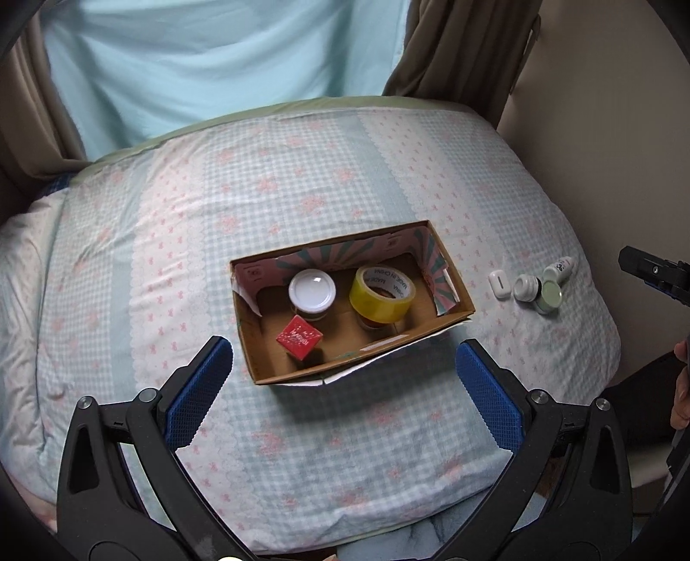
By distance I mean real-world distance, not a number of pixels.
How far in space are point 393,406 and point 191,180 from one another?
2.056 feet

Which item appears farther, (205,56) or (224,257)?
(205,56)

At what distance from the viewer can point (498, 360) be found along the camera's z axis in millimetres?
413

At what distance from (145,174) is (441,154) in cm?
79.5

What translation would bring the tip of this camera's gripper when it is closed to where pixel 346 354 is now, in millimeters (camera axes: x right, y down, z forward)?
(1, 96, 242)

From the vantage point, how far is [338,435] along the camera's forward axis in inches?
13.43

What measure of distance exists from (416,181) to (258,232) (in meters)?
0.368

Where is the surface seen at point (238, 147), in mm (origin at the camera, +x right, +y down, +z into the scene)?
(-272, -293, 583)

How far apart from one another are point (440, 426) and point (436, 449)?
40 millimetres

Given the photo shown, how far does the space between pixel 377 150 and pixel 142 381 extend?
0.714 meters

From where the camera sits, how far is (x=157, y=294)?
40.5 cm

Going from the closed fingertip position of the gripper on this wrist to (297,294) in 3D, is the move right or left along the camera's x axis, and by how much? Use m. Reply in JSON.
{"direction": "left", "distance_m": 0.071}

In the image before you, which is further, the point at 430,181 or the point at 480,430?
the point at 430,181

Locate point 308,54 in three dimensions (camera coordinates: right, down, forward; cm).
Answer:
(-13.4, -73.9, 71.6)

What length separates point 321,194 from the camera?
1.761 ft

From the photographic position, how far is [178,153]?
56.1cm

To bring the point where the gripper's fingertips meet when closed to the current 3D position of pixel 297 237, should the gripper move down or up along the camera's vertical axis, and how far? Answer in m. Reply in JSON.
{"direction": "up", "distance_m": 0.085}

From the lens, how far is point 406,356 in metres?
0.410

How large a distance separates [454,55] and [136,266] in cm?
107.9

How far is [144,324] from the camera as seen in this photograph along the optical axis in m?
0.377

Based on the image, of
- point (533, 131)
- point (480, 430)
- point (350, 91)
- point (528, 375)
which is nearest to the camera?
point (480, 430)

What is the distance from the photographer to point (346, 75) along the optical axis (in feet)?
2.794

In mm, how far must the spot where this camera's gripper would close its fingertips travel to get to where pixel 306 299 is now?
259

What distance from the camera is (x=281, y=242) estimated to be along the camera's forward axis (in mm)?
479

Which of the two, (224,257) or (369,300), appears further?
(224,257)

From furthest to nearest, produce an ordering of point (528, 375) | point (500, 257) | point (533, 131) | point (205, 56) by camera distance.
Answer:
point (533, 131), point (205, 56), point (500, 257), point (528, 375)

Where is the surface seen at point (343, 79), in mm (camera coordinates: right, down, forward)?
(-14, -725, 865)
